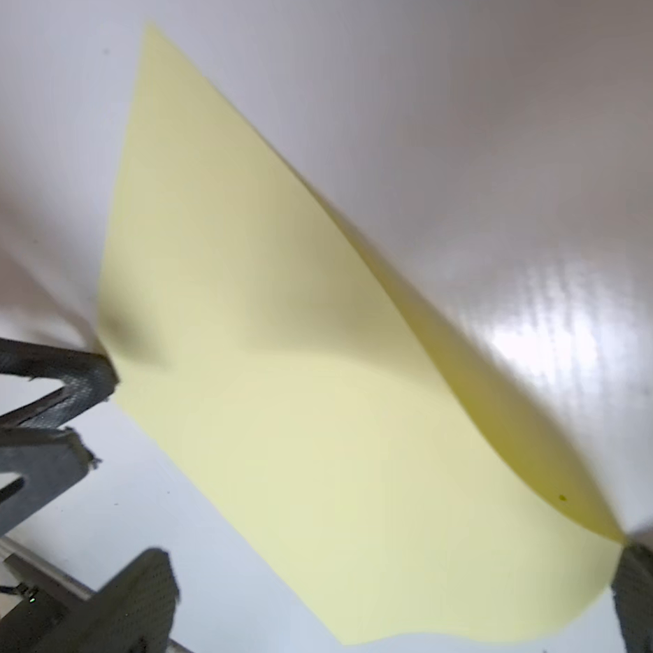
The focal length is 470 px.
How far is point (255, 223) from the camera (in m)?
0.099
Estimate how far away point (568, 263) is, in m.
0.073
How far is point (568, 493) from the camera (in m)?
0.094
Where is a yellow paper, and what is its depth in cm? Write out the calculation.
Position in the image: (284, 382)
Edges: (114, 195), (544, 633)
Size in the image = sqrt((544 - 114)^2 + (633 - 195)^2) = 614 px
Physical size ≈ 14.7 cm
Depth = focal length * physical size / size in the image = 470 * 14.7 / 614 = 11.3 cm
